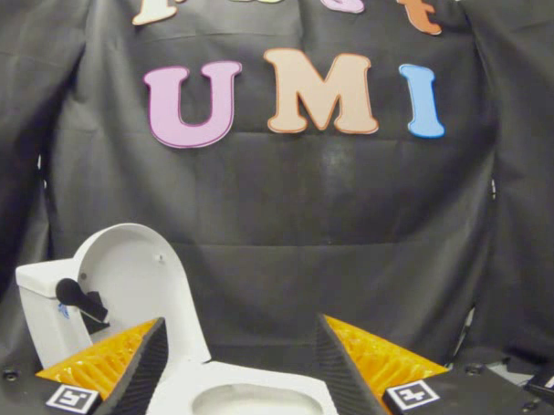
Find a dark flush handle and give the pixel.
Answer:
[79,297]

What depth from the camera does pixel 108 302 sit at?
45.3cm

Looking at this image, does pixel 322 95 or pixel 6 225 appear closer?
pixel 6 225

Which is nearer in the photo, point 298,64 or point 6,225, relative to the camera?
point 6,225

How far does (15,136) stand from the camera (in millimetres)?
518

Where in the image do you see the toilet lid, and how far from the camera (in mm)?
(139, 282), 555 mm

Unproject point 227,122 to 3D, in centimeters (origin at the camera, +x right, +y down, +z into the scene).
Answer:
(-13.7, -27.9, 81.4)

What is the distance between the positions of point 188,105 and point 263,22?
0.409m

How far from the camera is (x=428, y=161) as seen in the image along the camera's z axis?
0.884 meters

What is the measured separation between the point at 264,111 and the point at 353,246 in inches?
20.80

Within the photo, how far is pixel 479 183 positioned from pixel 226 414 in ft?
3.766

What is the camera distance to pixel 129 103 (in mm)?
793

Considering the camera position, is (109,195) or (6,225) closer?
(6,225)

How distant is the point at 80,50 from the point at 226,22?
1.710 ft

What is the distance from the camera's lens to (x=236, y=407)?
505 millimetres

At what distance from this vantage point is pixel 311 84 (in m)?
0.813

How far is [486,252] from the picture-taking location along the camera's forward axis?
94.6 centimetres

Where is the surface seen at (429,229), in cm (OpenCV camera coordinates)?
(52.1, 8.4, 92.4)

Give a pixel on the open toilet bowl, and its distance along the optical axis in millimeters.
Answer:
[253, 414], 485 millimeters

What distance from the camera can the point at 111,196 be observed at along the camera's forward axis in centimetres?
79.6
